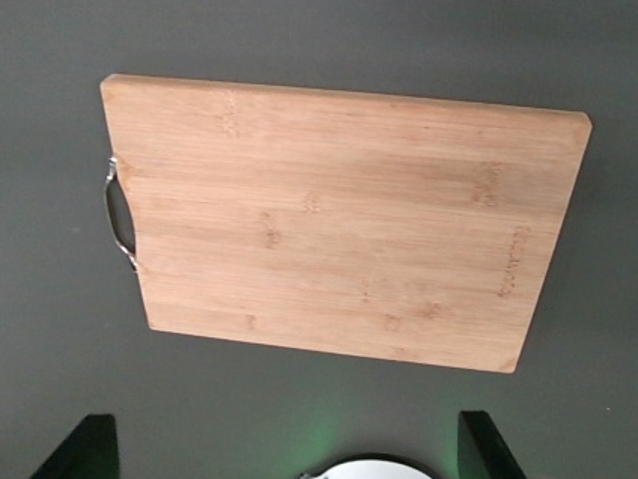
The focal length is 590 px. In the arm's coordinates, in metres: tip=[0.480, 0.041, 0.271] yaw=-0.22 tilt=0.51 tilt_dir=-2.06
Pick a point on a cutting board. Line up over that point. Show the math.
Cutting board: pixel (379, 226)
Going straight down, the gripper lands at: (367, 105)
Error right in the image ≈ 0.011 m
Error up in the image ≈ -0.095 m
Image right, in the arm's axes = (cos(yaw), sin(yaw)) = (cos(-0.22), sin(-0.22)) = (0.976, -0.218)
Image up, in the arm's axes = (-sin(yaw), cos(yaw)) = (0.218, 0.976)
Move = error right · image right + error up · image up = 0.011 · (0.976, -0.218) + (-0.095) · (0.218, 0.976) = (-0.010, -0.095) m
Target = tip + move = (0.480, 0.041) + (-0.010, -0.095) = (0.470, -0.054) m
Distance to move = √((-0.010)² + (-0.095)²) = 0.096 m
Already lined up (within 0.02 m)? 0.096 ≥ 0.02, so no
